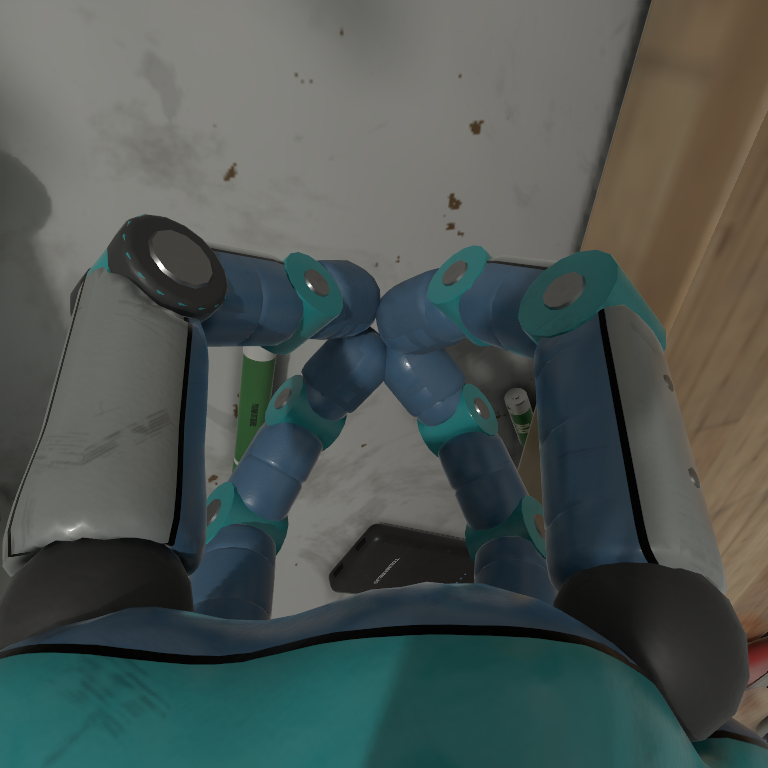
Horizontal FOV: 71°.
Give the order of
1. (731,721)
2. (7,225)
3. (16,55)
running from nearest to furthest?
(731,721) → (16,55) → (7,225)

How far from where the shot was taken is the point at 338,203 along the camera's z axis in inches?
9.32

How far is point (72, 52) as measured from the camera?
17.7 cm

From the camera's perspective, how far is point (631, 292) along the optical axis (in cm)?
6.9

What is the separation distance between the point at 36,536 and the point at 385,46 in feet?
0.709

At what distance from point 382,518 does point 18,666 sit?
1.196ft

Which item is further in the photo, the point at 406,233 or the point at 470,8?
the point at 406,233

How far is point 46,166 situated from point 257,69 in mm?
84

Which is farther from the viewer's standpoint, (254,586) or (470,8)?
(470,8)

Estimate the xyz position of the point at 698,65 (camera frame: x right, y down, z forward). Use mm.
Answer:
(63, -64, 108)

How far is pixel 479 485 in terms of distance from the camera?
11.4 centimetres

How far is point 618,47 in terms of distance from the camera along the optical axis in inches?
9.20

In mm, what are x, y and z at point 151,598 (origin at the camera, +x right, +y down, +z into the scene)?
(-20, 18, 46)

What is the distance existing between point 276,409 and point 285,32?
15.1 cm

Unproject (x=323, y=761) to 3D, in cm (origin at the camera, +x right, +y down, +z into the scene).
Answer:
(-0.3, 2.0, 2.8)

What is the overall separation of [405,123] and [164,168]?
9.9 centimetres

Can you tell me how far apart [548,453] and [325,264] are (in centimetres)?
5.9

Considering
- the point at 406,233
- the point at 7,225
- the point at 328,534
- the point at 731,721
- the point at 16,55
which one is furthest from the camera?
the point at 328,534

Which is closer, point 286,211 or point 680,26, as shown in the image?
point 680,26

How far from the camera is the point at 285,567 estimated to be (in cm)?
39.0

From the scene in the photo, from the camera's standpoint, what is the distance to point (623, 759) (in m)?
0.029

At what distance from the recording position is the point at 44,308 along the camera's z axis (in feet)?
0.736

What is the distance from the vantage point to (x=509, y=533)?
0.110 meters
